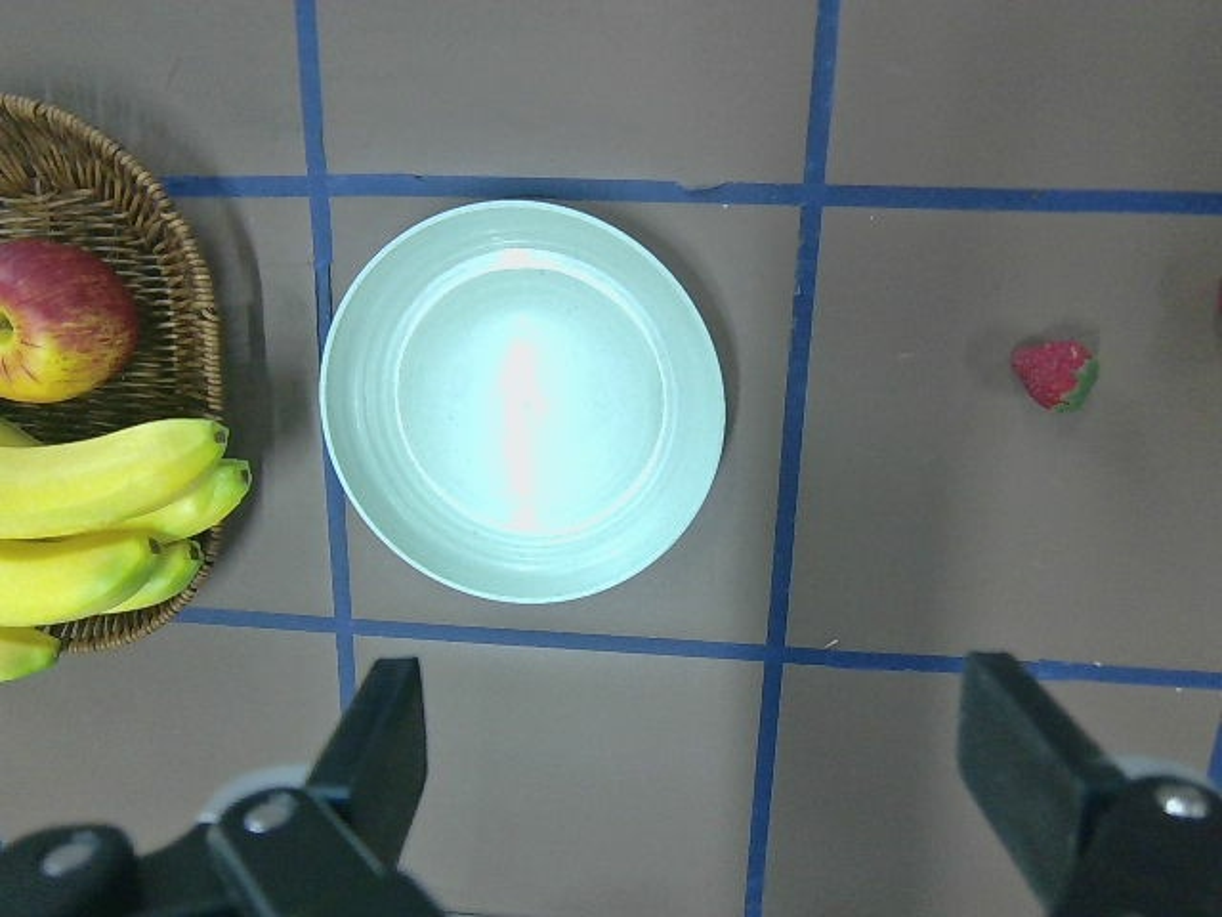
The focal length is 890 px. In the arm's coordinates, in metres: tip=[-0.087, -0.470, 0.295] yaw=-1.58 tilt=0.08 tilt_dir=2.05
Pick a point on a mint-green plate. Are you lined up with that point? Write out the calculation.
Mint-green plate: at (524, 400)
Going straight down, the gripper lands at: (705, 396)
Error right in the image ~ -0.090 m
Error up in the image ~ -0.004 m
Image right, in the arm's axes = (cos(yaw), sin(yaw)) = (cos(-1.58), sin(-1.58)) = (-0.009, -1.000)
Image up, in the arm's axes = (-sin(yaw), cos(yaw)) = (1.000, -0.009)
Move = error right * image right + error up * image up = -0.090 * (-0.009, -1.000) + (-0.004) * (1.000, -0.009) = (-0.003, 0.090) m
New position = tip + move = (-0.087, -0.470) + (-0.003, 0.090) = (-0.090, -0.380) m
Length of the move = sqrt((-0.003)**2 + 0.090**2) = 0.090 m
Lined up (within 0.02 m)? 0.090 >= 0.02, so no
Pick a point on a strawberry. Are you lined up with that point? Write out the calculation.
Strawberry: at (1058, 371)
Going straight down, the gripper lands at: (705, 396)
Error right in the image ~ 0.159 m
Error up in the image ~ 0.011 m
Image right, in the arm's axes = (cos(yaw), sin(yaw)) = (cos(-1.58), sin(-1.58)) = (-0.009, -1.000)
Image up, in the arm's axes = (-sin(yaw), cos(yaw)) = (1.000, -0.009)
Move = error right * image right + error up * image up = 0.159 * (-0.009, -1.000) + 0.011 * (1.000, -0.009) = (0.010, -0.159) m
New position = tip + move = (-0.087, -0.470) + (0.010, -0.159) = (-0.077, -0.629) m
Length of the move = sqrt(0.010**2 + (-0.159)**2) = 0.159 m
Lined up (within 0.02 m)? 0.159 >= 0.02, so no
